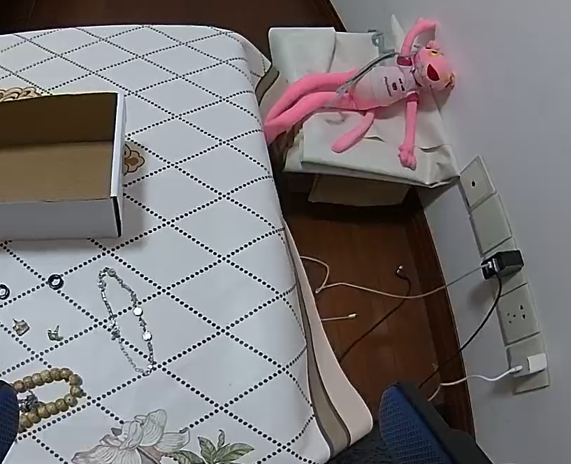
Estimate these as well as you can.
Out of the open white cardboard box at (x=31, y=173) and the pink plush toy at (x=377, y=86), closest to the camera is the open white cardboard box.
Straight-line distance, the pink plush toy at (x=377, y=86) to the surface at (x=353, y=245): 36 cm.
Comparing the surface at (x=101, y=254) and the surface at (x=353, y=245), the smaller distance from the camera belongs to the surface at (x=101, y=254).
